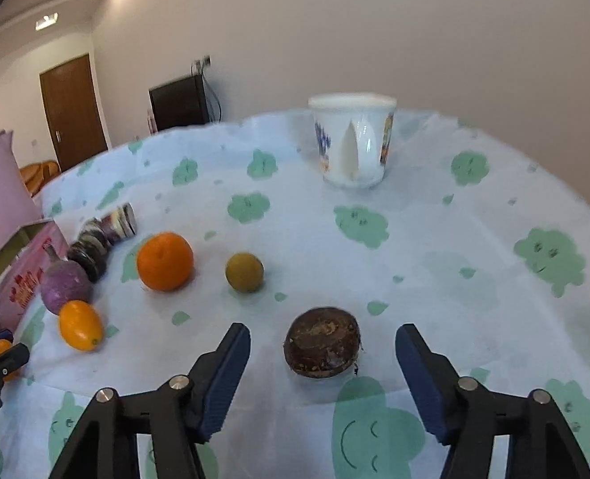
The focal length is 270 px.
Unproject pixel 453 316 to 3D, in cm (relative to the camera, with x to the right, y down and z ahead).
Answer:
(9.8, 4.7, 14.4)

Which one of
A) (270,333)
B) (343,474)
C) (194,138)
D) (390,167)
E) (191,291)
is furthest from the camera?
(194,138)

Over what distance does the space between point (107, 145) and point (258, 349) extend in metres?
4.69

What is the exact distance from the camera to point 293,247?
219mm

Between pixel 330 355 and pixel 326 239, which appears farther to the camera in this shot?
pixel 326 239

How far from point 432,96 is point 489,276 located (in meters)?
1.08

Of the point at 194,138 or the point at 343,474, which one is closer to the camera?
the point at 343,474

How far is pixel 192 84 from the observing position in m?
1.53

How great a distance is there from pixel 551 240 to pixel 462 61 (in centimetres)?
105.2

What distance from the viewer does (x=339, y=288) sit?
0.583 ft

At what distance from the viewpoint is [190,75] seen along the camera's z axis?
1.52 m

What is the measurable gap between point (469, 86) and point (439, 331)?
1.13m

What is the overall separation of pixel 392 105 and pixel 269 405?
279 mm

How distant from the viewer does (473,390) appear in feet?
0.20

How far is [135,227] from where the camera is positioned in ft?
0.91

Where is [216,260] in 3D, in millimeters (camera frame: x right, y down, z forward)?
(-63, 17, 214)

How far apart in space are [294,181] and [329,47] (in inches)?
44.93

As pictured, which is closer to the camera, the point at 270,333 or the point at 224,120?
the point at 270,333

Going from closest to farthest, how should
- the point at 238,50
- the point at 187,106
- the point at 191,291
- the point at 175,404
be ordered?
the point at 175,404
the point at 191,291
the point at 238,50
the point at 187,106

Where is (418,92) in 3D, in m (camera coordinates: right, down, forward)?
(0.506, -0.640, 0.959)

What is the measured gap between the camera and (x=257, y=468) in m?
0.09

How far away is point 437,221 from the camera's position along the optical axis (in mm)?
221

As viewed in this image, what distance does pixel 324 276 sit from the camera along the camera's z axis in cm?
18.9
